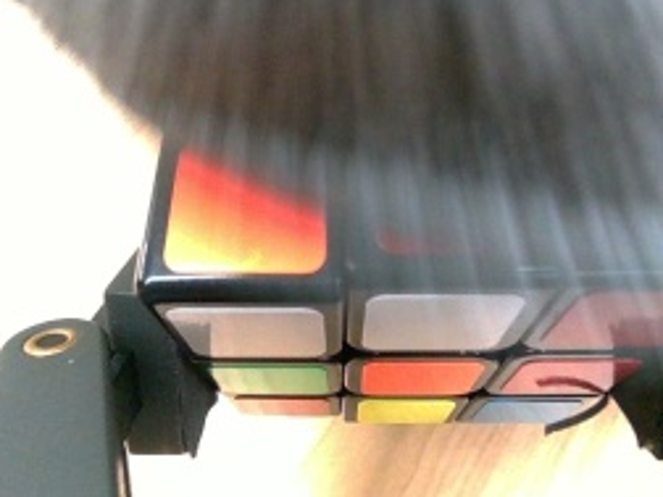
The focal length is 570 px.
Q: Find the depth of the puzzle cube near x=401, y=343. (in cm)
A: 7.4cm
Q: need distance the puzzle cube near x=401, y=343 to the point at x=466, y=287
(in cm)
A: 1.5cm
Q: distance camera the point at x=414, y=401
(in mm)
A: 94mm
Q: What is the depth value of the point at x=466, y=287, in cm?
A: 6.3cm
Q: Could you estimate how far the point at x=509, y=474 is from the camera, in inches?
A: 5.3in
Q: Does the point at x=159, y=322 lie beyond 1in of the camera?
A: yes
